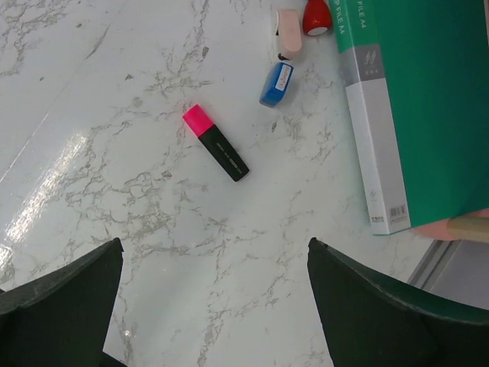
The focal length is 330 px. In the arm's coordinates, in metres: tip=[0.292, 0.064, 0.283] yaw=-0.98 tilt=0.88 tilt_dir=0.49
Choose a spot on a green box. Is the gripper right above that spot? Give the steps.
Green box: at (422, 110)
Where the gripper would land: (190, 221)
Error right in the image ≈ 0.288 m
Error up in the image ≈ 0.138 m
Image right, in the arm's axes = (cos(yaw), sin(yaw)) = (cos(-0.98), sin(-0.98)) = (0.557, -0.830)
Image up, in the arm's axes = (-sin(yaw), cos(yaw)) = (0.830, 0.557)
Move = error right × image right + error up × image up = 0.288 × (0.557, -0.830) + 0.138 × (0.830, 0.557) = (0.275, -0.162) m
Target = tip + move = (0.292, 0.064) + (0.275, -0.162) = (0.567, -0.098) m
Length of the move = √(0.275² + (-0.162)²) = 0.319 m
Lined up (within 0.02 m)? 0.319 ≥ 0.02, so no
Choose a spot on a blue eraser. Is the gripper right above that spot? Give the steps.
Blue eraser: at (278, 84)
Where the gripper would land: (190, 221)
Error right in the image ≈ 0.098 m
Error up in the image ≈ 0.158 m
Image right, in the arm's axes = (cos(yaw), sin(yaw)) = (cos(-0.98), sin(-0.98)) = (0.557, -0.830)
Image up, in the arm's axes = (-sin(yaw), cos(yaw)) = (0.830, 0.557)
Move = error right × image right + error up × image up = 0.098 × (0.557, -0.830) + 0.158 × (0.830, 0.557) = (0.186, 0.007) m
Target = tip + move = (0.292, 0.064) + (0.186, 0.007) = (0.478, 0.071) m
Length of the move = √(0.186² + 0.007²) = 0.186 m
Lined up (within 0.02 m)? 0.186 ≥ 0.02, so no
